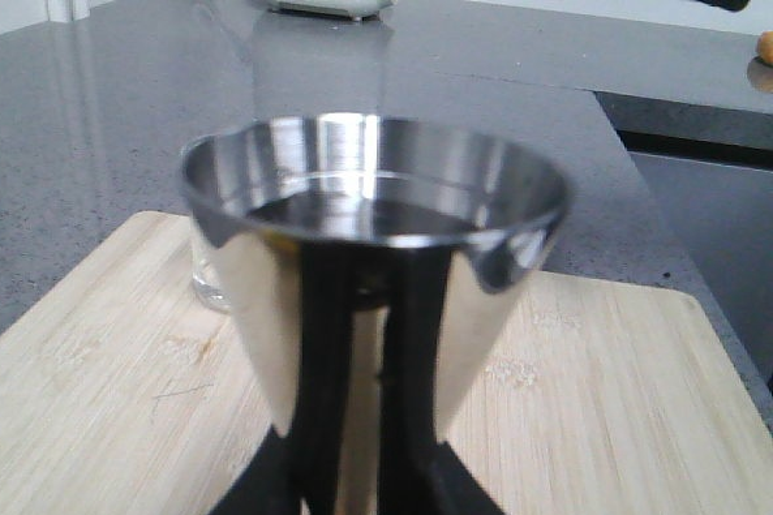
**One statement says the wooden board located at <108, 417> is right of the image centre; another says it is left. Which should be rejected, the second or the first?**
the first

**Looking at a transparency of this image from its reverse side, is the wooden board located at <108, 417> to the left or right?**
right

